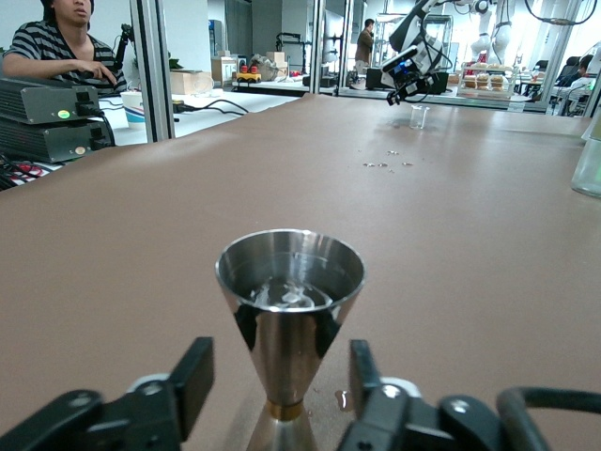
What depth does the camera see the surface at (476, 194) at? Write numbers in words.
fifty-five centimetres
What depth does the camera see the surface at (329, 163) at? Write numbers in words.
sixty-seven centimetres
What depth does the camera see the surface at (194, 229) at? Write numbers in words.
forty centimetres
What depth does the camera see the surface at (37, 399) at? Write numbers in words.
twenty centimetres
What depth does the camera see the surface at (16, 437) at? Write numbers in words.
nine centimetres
